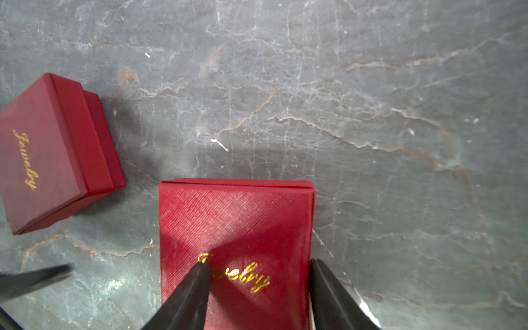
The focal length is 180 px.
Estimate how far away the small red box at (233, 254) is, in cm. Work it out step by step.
Real size ≈ 7.5 cm
Opposite edges: (160, 253), (309, 256)
Size in the image = √((309 − 160)² + (256 − 253)²) = 149 px
Distance = focal length × real size / size in the image = 180 × 7.5 / 149 = 9.1 cm
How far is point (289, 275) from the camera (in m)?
0.082
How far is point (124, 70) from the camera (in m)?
0.152
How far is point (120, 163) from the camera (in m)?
0.156
